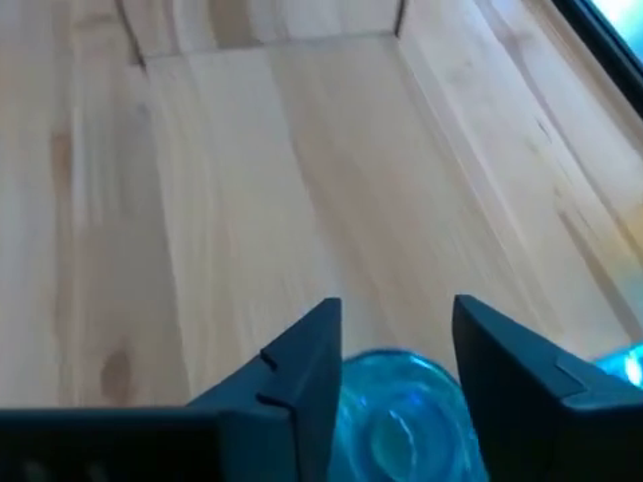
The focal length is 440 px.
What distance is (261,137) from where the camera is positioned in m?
0.301

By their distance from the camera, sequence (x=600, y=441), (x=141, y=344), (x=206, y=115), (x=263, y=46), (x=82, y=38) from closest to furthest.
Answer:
(x=600, y=441) < (x=141, y=344) < (x=206, y=115) < (x=263, y=46) < (x=82, y=38)

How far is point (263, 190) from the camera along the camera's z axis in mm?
281

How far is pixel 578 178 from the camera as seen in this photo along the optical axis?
35.5 cm

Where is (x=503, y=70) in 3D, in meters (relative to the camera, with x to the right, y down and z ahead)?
(0.179, -0.168, 0.414)

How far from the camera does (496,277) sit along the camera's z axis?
259 millimetres

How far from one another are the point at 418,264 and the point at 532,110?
0.233 metres

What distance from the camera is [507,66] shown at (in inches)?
16.42

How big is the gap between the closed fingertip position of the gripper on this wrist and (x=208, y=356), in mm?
151

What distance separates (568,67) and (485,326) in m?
0.450

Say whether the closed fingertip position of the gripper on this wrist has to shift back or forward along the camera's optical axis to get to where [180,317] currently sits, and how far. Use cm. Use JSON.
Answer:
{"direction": "forward", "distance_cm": 13.2}

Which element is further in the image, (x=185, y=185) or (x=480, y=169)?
(x=480, y=169)

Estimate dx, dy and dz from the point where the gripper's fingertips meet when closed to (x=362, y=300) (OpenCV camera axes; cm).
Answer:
(0.4, 1.5, 14.1)

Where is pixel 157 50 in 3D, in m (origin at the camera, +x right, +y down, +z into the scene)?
(-0.146, -0.171, 0.400)

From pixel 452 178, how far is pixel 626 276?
16.0cm

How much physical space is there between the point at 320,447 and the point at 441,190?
0.235m

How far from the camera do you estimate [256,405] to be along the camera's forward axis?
0.193 feet

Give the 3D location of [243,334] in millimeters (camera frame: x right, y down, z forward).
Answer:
(-41, 50, 237)

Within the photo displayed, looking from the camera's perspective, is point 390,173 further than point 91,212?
No

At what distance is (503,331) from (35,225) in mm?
328

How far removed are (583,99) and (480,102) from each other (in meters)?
0.108

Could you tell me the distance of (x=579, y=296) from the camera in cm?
30.3

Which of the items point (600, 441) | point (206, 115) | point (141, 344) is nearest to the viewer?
point (600, 441)

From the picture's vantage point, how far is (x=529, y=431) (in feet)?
0.210

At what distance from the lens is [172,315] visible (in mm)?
286

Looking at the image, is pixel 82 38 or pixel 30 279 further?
pixel 82 38

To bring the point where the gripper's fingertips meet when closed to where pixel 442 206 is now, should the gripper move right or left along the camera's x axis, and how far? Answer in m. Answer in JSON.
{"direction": "right", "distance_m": 0.061}
